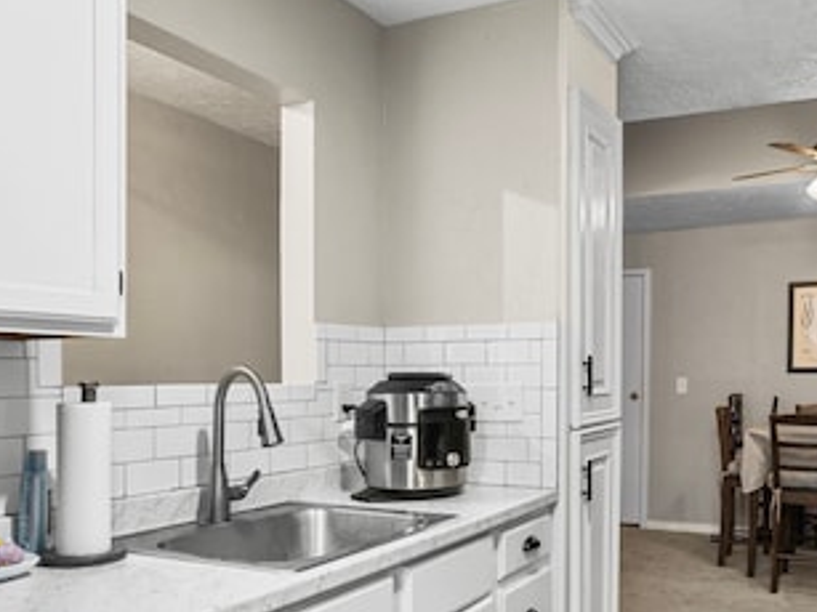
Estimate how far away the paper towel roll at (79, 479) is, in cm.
149.7
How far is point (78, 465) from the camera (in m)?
1.49
